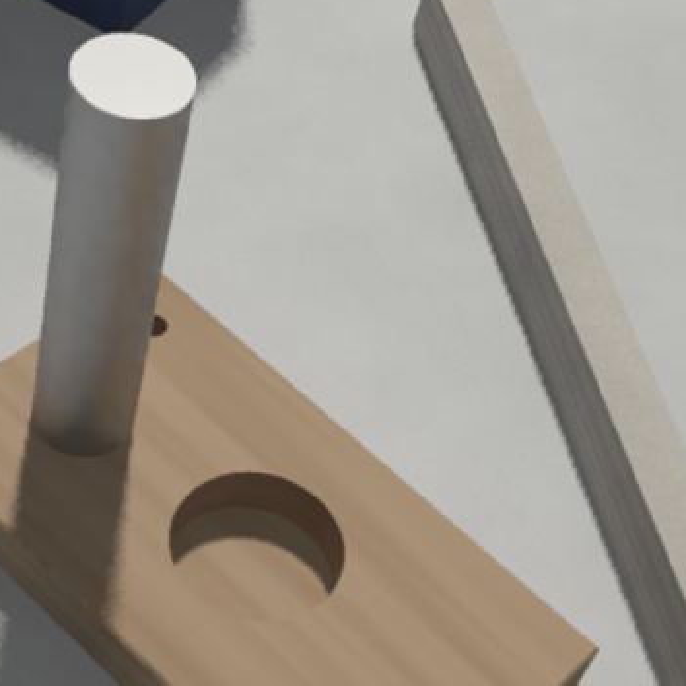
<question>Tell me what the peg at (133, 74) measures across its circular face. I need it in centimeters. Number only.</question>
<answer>1.6</answer>
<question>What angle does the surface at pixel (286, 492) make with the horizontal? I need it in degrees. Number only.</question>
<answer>89</answer>
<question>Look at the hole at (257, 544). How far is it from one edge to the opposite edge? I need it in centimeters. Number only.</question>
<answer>2.7</answer>
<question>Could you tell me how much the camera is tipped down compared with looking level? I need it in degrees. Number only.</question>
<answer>48</answer>
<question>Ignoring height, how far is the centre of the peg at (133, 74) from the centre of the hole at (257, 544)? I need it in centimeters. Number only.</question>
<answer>3.4</answer>
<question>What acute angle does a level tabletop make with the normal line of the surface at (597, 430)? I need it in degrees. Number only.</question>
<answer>0</answer>
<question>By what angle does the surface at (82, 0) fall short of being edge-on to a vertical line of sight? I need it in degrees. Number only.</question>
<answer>0</answer>
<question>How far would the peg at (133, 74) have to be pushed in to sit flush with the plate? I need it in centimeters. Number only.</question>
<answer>6.9</answer>
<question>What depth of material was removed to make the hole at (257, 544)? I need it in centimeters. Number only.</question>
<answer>1.0</answer>
